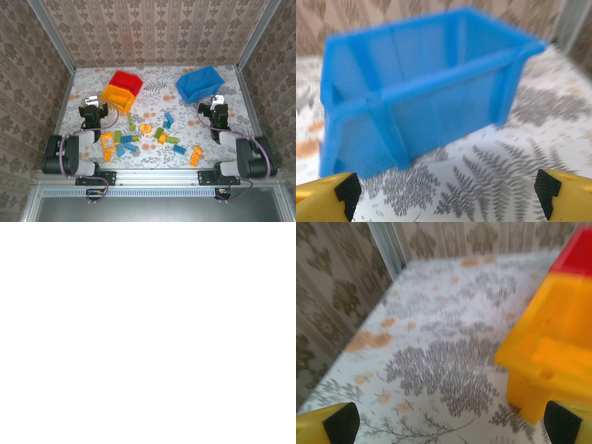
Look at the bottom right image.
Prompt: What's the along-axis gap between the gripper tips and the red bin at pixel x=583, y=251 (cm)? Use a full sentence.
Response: Moving straight along its axis, the tool tip reaches the level of the red bin at pixel x=583, y=251 after 19.5 cm.

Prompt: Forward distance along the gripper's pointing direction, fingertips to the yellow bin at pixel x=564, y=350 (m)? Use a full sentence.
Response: The remaining forward travel before the fingers are even with the yellow bin at pixel x=564, y=350 is 0.120 m.

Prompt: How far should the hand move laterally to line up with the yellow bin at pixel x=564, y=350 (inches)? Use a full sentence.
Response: The lateral offset of the yellow bin at pixel x=564, y=350 from the gripper fingertips is 5.1 in right.

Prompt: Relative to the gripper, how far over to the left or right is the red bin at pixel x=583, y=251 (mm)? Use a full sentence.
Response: In the left-right direction, the red bin at pixel x=583, y=251 is displaced from the claw by 169 mm right.

